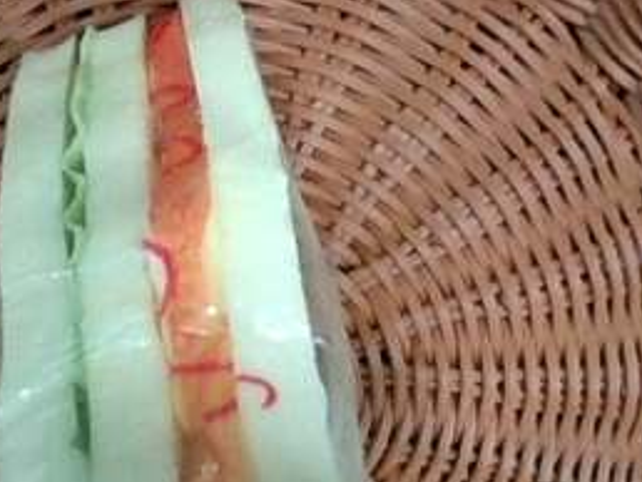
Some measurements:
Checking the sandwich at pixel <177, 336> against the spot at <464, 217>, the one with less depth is the sandwich at pixel <177, 336>.
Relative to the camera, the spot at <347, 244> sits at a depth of 0.215 m.
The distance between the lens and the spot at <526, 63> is 0.210 m.
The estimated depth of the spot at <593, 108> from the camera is 0.212 m.
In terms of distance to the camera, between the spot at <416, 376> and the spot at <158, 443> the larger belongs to the spot at <416, 376>.
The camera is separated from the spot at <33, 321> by 0.156 m.
